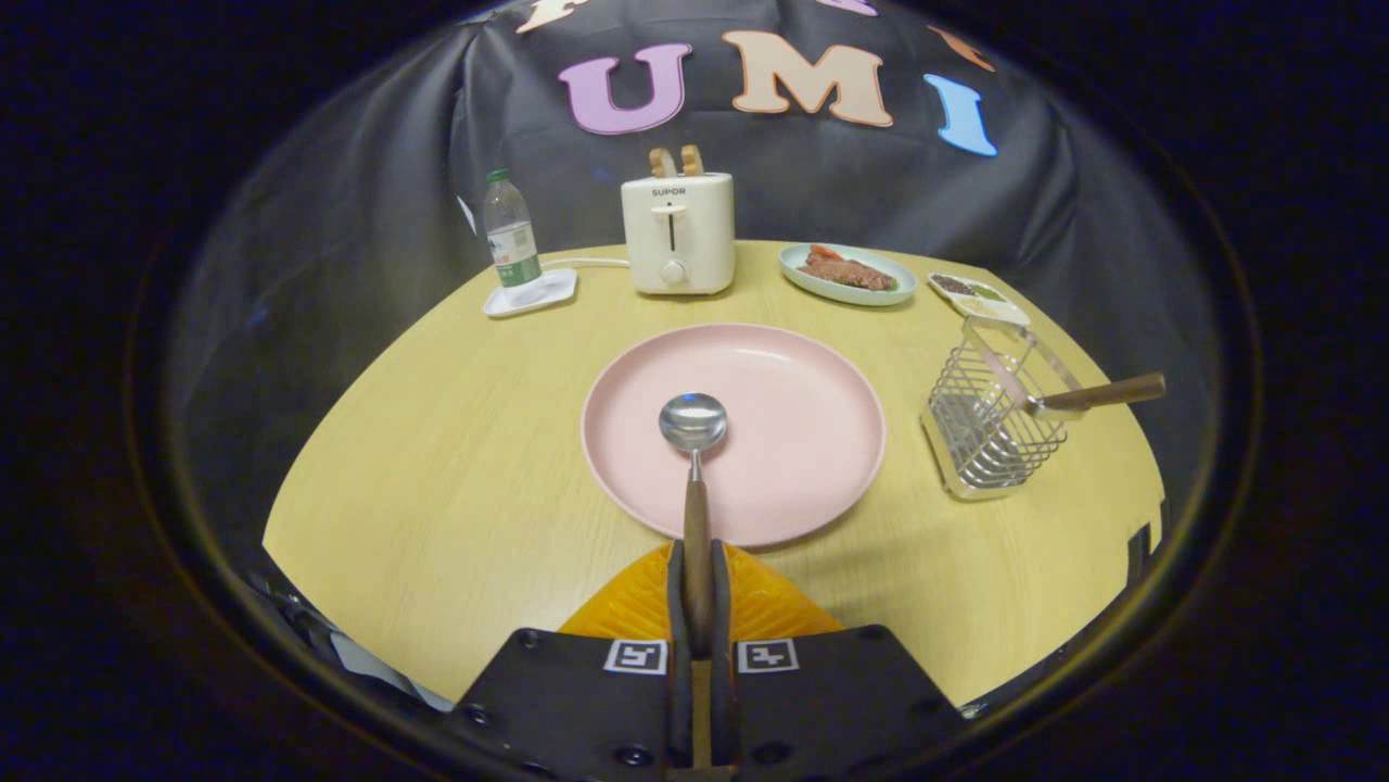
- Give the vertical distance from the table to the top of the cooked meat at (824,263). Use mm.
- 48 mm
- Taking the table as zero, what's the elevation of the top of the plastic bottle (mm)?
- 223 mm
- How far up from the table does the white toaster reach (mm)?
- 164 mm
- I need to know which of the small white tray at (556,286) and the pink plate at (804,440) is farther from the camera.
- the small white tray
